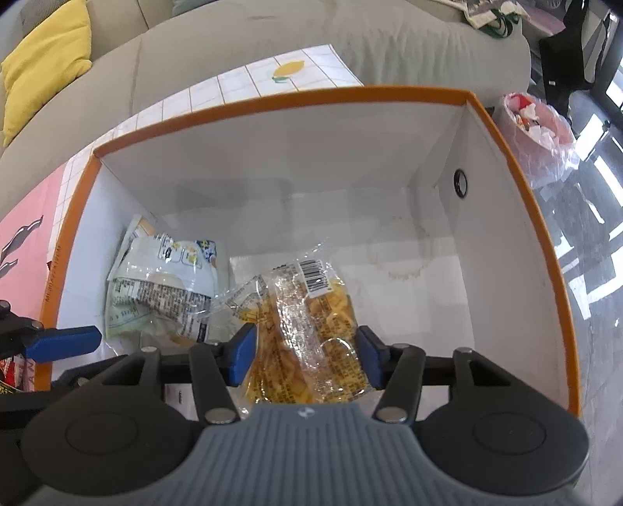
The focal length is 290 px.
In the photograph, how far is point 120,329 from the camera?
176mm

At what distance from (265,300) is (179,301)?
0.079 meters

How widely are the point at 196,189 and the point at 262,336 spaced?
151 mm

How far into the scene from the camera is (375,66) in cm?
46.4

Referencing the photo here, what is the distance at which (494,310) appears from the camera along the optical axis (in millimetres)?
166

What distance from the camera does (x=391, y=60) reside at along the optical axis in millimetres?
461

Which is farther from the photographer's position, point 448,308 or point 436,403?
point 448,308

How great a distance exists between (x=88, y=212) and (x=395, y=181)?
0.803 feet

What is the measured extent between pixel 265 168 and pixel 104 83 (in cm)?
63.0

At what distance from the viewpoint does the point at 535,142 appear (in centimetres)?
46.7

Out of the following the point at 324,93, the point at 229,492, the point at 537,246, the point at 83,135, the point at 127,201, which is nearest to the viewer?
the point at 229,492

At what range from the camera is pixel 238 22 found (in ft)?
1.467

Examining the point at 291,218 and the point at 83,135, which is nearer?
the point at 291,218

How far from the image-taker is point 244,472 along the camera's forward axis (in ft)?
0.133

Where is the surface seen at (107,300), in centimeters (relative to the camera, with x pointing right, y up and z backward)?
(-14.9, -2.7, -17.8)

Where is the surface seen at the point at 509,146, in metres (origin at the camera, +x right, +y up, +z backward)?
(0.477, 0.281, -0.536)

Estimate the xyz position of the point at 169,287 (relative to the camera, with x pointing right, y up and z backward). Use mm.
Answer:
(-93, -15, -180)

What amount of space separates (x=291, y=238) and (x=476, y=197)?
0.151 metres

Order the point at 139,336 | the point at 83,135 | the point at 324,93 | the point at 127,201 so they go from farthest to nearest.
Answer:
the point at 83,135 > the point at 127,201 > the point at 139,336 > the point at 324,93

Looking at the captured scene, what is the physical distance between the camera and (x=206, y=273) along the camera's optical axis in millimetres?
202

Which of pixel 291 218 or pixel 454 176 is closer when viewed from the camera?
pixel 454 176

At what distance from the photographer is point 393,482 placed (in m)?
0.038

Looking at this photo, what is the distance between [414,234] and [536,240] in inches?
4.77
